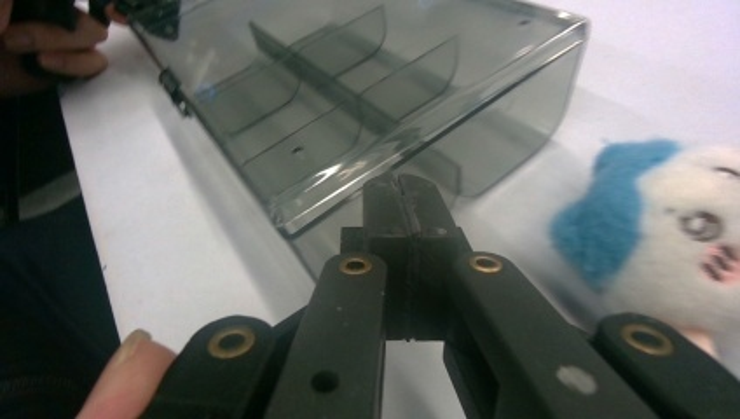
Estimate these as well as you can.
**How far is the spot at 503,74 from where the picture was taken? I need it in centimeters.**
12.2 centimeters

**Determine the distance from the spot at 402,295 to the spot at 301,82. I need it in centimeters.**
17.3 centimeters

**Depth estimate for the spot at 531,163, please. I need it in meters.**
0.155 meters

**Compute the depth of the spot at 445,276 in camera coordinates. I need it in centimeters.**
7.8 centimeters

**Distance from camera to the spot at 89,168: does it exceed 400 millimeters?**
nope

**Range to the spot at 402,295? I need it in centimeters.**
8.2 centimeters

